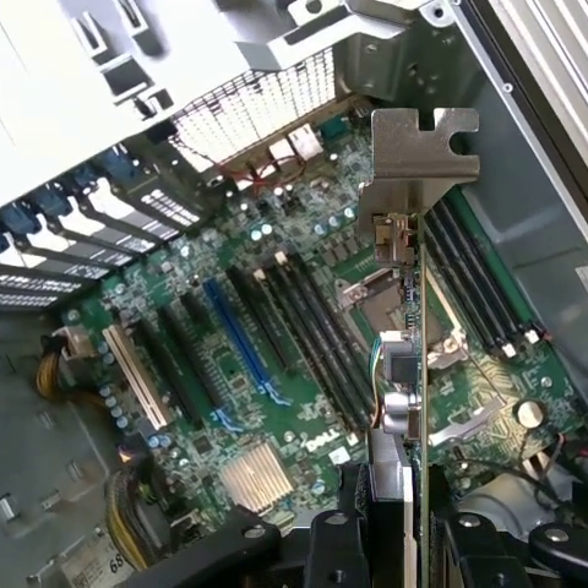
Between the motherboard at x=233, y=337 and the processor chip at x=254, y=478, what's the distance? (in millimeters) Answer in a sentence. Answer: Measured in 3D, the distance from the motherboard at x=233, y=337 to the processor chip at x=254, y=478 is 108 mm.
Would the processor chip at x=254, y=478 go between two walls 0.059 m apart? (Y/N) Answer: Y.
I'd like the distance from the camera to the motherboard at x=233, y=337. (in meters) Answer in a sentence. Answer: The estimated depth of the motherboard at x=233, y=337 from the camera is 0.368 m.
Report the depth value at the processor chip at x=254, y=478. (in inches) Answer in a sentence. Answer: Measured from the camera, the processor chip at x=254, y=478 is 14.4 in away.
